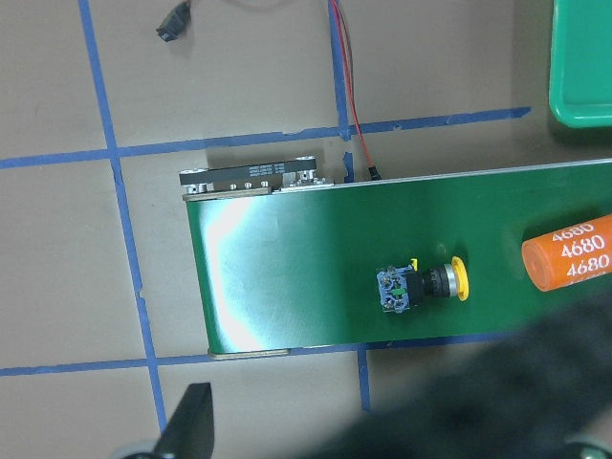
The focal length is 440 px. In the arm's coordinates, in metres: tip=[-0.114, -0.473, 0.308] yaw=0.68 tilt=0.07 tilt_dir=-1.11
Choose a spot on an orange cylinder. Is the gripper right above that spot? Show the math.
Orange cylinder: pixel (570, 255)
Spot straight below the gripper: (328, 246)
Gap right in the picture ≈ 0.198 m
Gap up in the picture ≈ -0.005 m
Picture right, in the arm's axes = (cos(yaw), sin(yaw)) = (cos(0.68), sin(0.68)) = (0.778, 0.629)
Picture up, in the arm's axes = (-sin(yaw), cos(yaw)) = (-0.629, 0.778)
Move = gap right × picture right + gap up × picture up = 0.198 × (0.778, 0.629) + (-0.005) × (-0.629, 0.778) = (0.157, 0.121) m
New position = tip + move = (-0.114, -0.473) + (0.157, 0.121) = (0.043, -0.352) m
Distance to move = √(0.157² + 0.121²) = 0.198 m
Lined up (within 0.02 m)? 0.198 ≥ 0.02, so no
